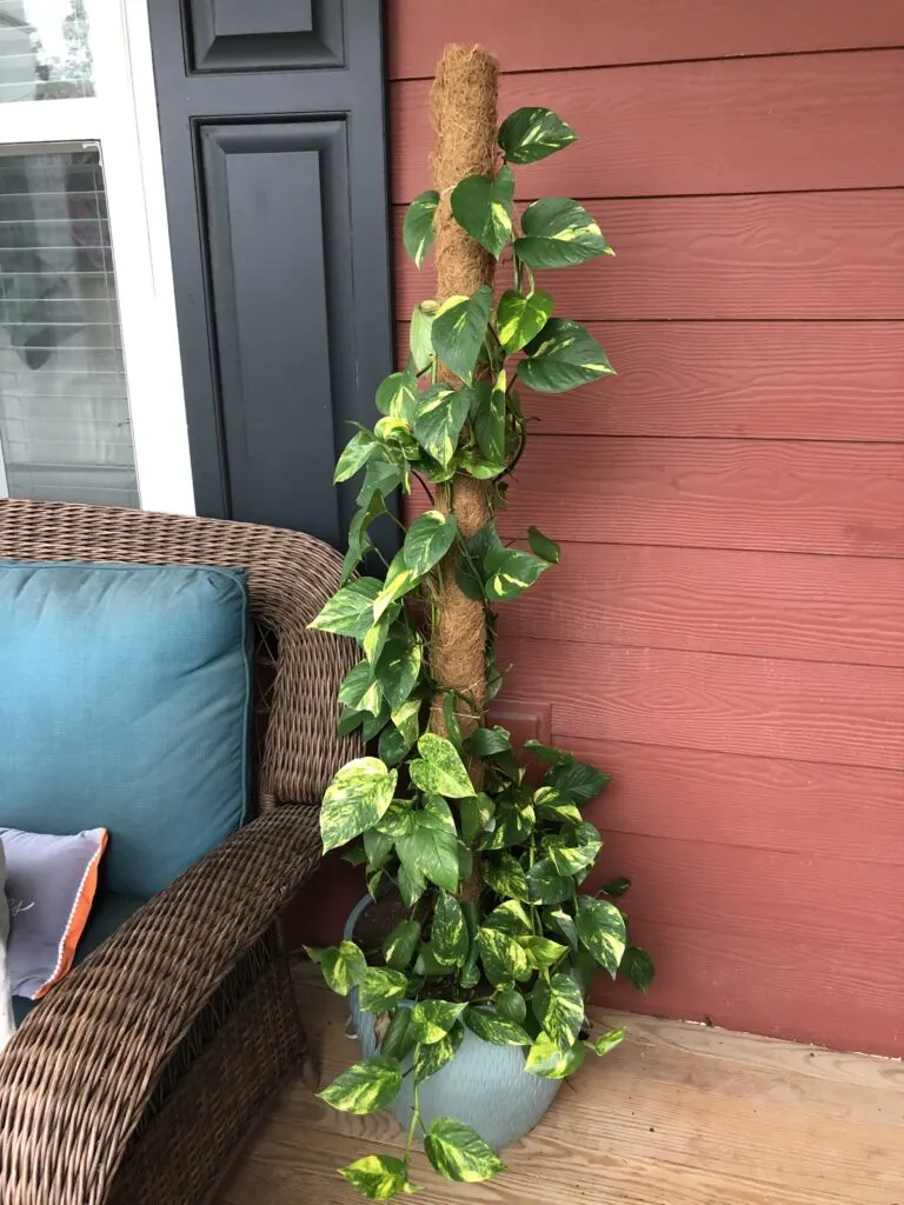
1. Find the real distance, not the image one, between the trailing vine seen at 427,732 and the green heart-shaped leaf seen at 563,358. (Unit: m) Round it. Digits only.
0.61
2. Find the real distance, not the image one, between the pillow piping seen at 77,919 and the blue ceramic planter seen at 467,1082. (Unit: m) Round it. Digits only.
0.68
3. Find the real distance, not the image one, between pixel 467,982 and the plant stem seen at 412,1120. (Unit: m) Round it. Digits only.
0.26
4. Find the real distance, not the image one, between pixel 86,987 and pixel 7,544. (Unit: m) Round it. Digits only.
0.92
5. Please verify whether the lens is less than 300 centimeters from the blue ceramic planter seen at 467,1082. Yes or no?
Yes
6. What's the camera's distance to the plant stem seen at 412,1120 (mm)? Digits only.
2297
